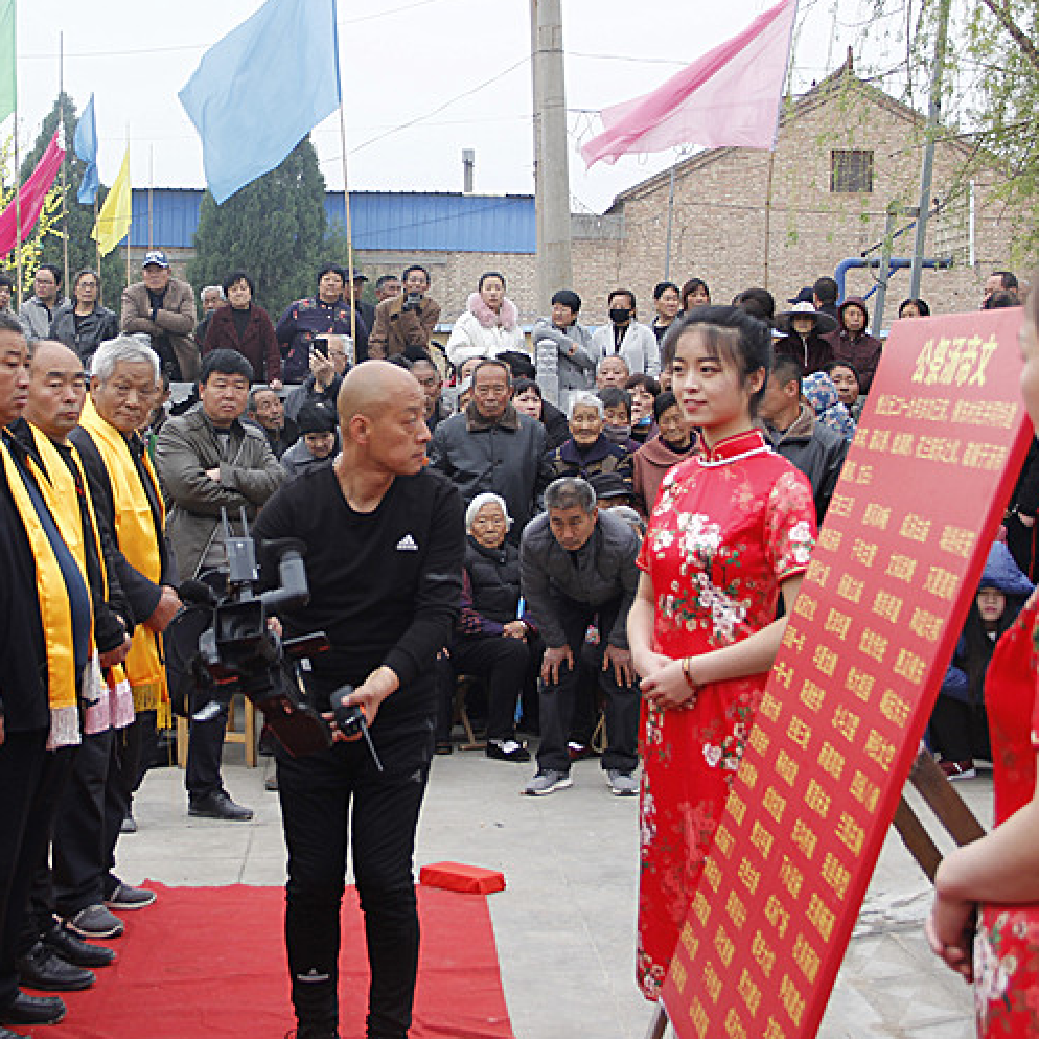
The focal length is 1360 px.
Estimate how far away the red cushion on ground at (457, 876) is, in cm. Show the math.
Opposite edges: (419, 871), (505, 886)
Actual size: about 33.1 cm
Size in the image = sqrt((505 - 419)^2 + (886 - 871)^2) = 87 px
Depth = focal length * actual size / size in the image = 1360 * 33.1 / 87 = 517.4 cm
